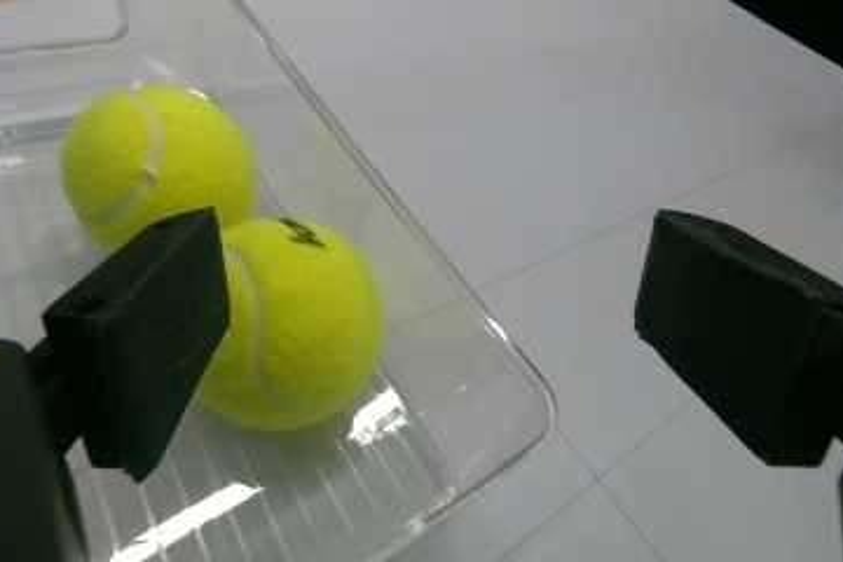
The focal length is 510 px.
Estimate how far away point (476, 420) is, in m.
0.20
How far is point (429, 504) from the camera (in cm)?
17.4
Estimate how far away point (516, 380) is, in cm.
21.2
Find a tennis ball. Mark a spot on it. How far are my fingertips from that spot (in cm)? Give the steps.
Where the fingertips would meet: at (422, 259), depth ~ 10.8 cm
Tennis ball: at (289, 371), depth ~ 14.3 cm
Forward = object depth - fingertip depth = 14.3 - 10.8 = 3.5 cm
Right of the fingertips ~ -3.6 cm
Down from the fingertips ~ 3.0 cm
Straight-line distance = sqrt(forward**2 + right**2 + down**2) = sqrt(3.5**2 + (-3.6)**2 + 3.0**2) = 5.8 cm
